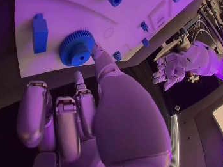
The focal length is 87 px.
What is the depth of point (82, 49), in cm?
11.8
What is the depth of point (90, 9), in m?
0.088
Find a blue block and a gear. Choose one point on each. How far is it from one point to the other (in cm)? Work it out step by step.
Blue block: at (39, 32), depth ≈ 5.4 cm
Gear: at (76, 48), depth ≈ 11.7 cm
Gap in the image plane ≈ 1.7 cm
Depth gap = 11.7 − 5.4 = 6.3 cm
Straight-line distance = √(gap in the image plane² + depth gap²) = √(1.7² + 6.3²) = 6.5 cm
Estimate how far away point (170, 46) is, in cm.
113.4
